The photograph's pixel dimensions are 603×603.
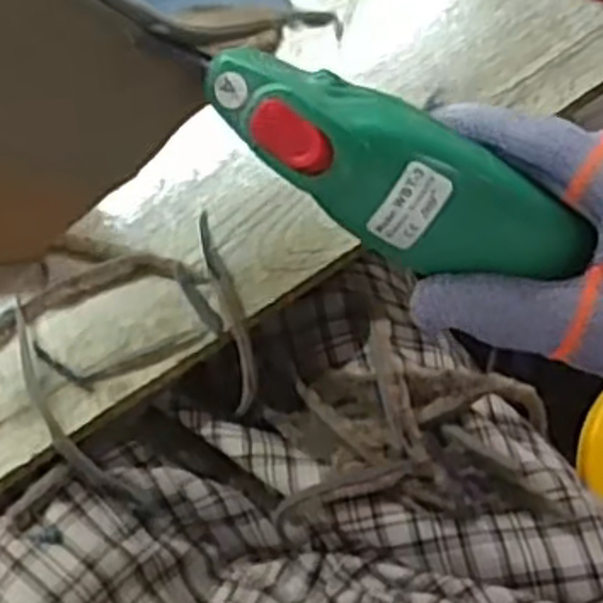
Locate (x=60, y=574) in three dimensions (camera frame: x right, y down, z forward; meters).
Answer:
(-0.118, 0.134, 0.498)

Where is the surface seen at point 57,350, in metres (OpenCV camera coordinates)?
(-0.131, 0.025, 0.536)

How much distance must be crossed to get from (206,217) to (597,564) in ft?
0.923

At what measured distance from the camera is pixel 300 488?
522 mm

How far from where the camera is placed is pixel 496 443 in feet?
1.722

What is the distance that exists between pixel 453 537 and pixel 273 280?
0.167 metres

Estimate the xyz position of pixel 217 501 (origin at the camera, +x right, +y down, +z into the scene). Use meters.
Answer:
(-0.046, 0.110, 0.550)

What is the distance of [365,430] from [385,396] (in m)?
0.022

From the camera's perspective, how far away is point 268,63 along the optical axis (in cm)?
27.7

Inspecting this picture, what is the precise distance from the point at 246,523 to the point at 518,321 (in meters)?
0.308

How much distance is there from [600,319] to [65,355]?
1.075 ft

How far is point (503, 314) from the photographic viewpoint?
0.289m

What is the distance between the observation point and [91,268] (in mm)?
544

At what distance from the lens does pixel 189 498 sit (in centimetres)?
54.6

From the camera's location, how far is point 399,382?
53.1 centimetres

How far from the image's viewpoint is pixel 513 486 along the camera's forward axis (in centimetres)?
50.5

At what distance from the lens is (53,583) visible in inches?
19.49
